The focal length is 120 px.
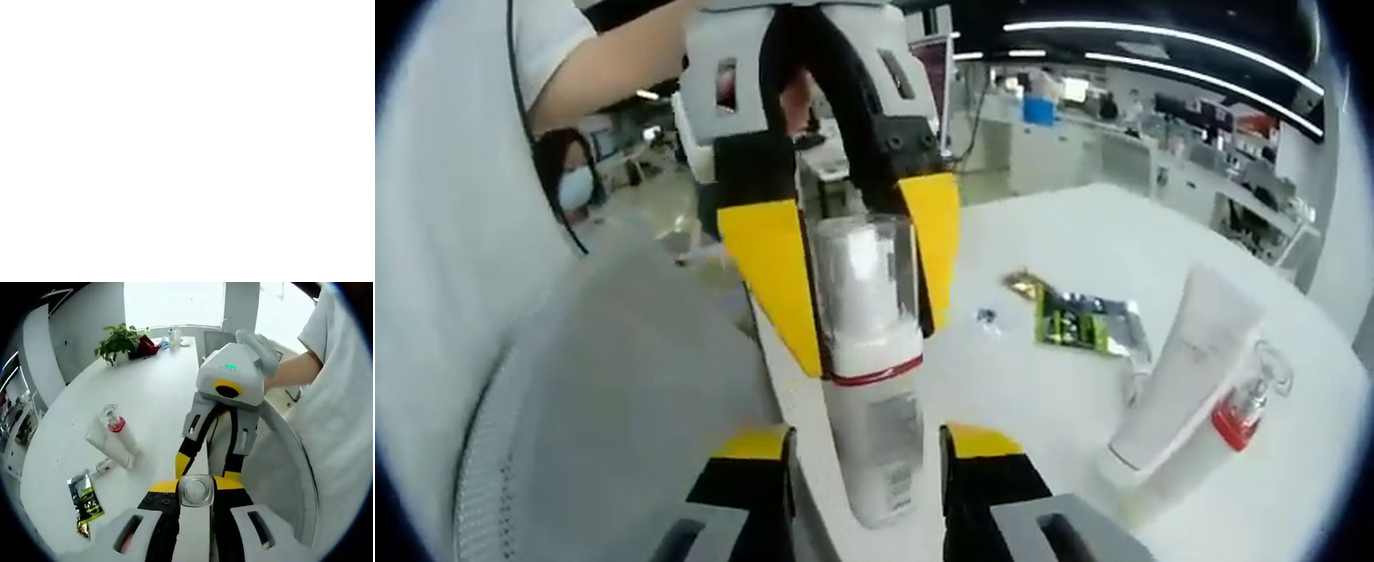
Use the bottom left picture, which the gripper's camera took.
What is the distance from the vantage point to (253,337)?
9.2 centimetres

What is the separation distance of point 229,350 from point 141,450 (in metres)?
0.338

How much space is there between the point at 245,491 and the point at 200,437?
0.099 m

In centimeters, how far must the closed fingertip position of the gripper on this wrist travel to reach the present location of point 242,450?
7.4

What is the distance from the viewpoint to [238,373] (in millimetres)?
95

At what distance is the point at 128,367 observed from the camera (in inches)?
29.22

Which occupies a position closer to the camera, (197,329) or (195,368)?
(195,368)

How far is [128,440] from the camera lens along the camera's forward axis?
0.278 meters

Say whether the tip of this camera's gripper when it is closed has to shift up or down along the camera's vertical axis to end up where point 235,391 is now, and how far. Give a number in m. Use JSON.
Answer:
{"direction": "up", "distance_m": 0.079}

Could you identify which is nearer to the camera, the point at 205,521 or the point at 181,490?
the point at 181,490

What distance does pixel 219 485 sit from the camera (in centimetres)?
8.4

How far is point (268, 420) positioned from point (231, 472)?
0.454 ft

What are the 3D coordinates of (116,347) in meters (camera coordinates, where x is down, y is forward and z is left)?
(-0.521, 0.643, 0.513)

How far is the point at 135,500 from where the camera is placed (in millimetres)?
245

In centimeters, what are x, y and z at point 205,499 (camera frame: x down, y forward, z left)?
(6.2, 8.3, -1.3)

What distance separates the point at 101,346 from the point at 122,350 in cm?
19.7

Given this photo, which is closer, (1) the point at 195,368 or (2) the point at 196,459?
(2) the point at 196,459

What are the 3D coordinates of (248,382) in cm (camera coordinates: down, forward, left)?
(-3.4, 9.6, -5.2)

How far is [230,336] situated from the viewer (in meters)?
1.280

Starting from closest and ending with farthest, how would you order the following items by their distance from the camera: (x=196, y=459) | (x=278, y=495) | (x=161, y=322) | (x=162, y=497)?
(x=162, y=497) → (x=278, y=495) → (x=196, y=459) → (x=161, y=322)

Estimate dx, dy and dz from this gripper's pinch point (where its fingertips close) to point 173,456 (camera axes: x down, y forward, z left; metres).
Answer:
(0.047, 0.210, 0.041)

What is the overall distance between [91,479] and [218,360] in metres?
0.430

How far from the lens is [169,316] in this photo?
5.099 feet

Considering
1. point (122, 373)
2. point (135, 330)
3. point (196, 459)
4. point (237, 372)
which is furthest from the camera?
point (135, 330)

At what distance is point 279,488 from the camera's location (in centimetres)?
16.4

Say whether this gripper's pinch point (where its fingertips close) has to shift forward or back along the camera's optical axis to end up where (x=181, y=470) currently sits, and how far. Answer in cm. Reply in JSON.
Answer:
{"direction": "forward", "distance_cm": 3.4}

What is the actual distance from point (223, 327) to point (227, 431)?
2.220 meters
